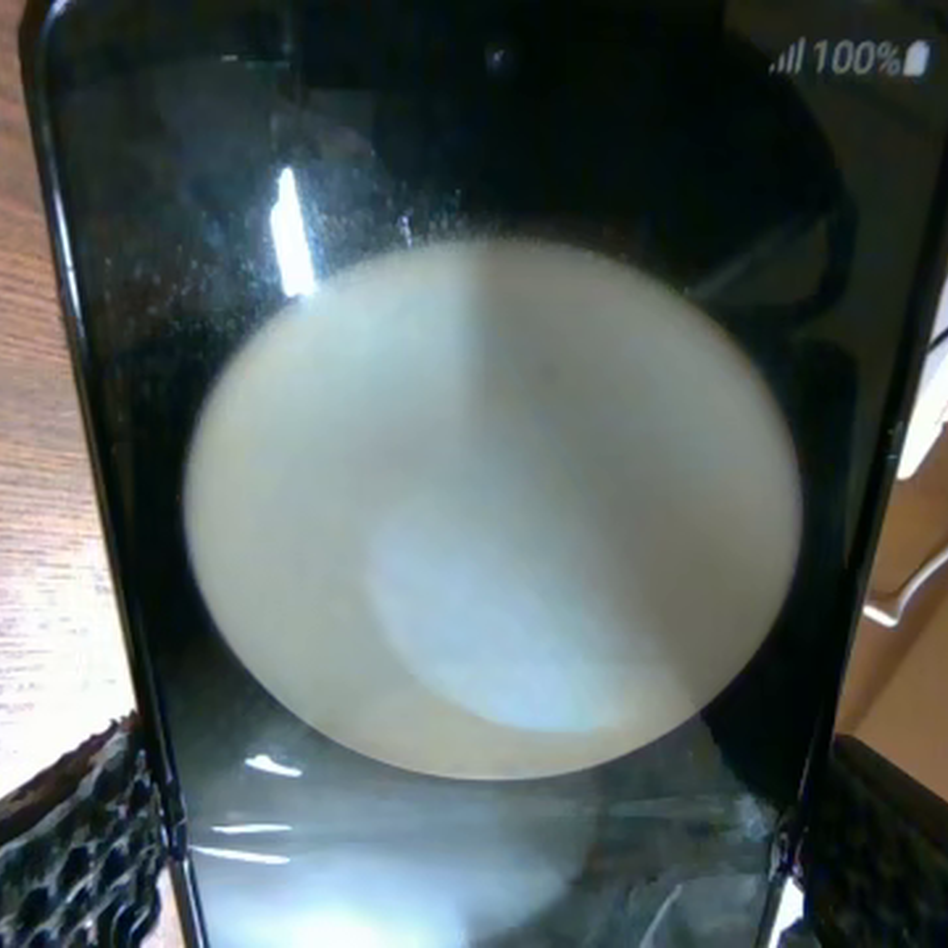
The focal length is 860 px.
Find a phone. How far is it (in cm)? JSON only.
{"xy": [541, 233], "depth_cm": 7.3}
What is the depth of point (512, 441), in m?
0.078
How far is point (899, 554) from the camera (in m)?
0.656
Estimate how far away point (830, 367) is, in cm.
7.6
